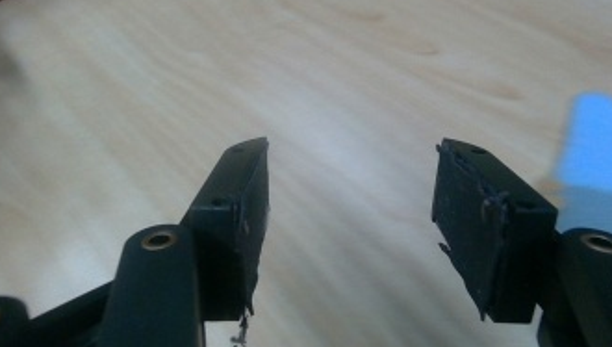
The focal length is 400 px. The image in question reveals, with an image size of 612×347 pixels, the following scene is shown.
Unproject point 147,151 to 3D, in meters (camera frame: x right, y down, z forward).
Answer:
(-0.081, -0.012, 0.207)

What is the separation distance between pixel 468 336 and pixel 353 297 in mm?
45

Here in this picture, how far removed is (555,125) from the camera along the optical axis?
19.1 centimetres

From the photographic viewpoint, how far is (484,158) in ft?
0.296

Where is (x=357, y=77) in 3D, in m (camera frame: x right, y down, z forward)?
(0.028, -0.053, 0.218)

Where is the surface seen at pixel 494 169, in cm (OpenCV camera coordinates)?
(4.0, -0.1, 8.5)

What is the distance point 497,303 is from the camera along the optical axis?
76mm

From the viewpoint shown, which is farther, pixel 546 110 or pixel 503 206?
pixel 546 110

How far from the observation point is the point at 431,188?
0.182 metres

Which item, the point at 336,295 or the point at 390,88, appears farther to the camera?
the point at 390,88

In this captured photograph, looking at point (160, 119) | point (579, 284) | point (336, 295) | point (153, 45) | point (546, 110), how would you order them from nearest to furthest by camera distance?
point (579, 284)
point (336, 295)
point (546, 110)
point (160, 119)
point (153, 45)

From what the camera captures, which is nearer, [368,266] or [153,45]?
[368,266]

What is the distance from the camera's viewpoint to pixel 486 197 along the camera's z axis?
0.078m

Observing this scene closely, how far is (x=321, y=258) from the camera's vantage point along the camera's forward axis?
0.171 metres

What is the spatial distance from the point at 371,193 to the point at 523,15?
0.149 metres

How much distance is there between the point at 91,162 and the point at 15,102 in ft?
0.236

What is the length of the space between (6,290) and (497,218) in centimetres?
20.0

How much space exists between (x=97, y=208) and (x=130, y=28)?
12.5 centimetres

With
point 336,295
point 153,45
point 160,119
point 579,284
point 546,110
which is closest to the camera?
point 579,284

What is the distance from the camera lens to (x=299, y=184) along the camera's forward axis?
0.190m

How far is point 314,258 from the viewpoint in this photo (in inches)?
6.76

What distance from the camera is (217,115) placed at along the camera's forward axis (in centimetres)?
21.4

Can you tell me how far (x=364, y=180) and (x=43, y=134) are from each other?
0.570ft
